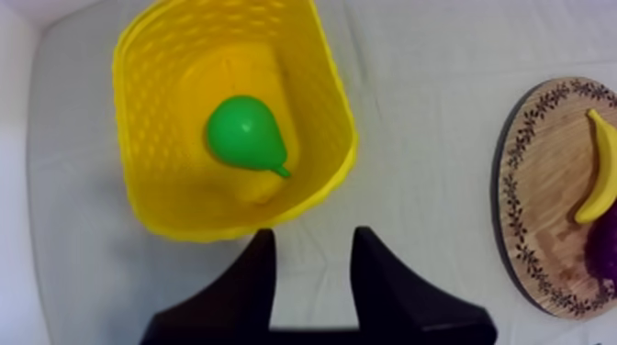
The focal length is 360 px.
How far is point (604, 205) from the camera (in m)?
0.324
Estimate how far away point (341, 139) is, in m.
0.286
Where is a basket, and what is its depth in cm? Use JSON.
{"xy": [207, 50], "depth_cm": 37.3}
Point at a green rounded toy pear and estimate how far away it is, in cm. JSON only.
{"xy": [242, 133], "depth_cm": 32.3}
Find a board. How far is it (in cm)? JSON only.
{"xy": [544, 169], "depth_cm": 36.6}
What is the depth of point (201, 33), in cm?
34.6
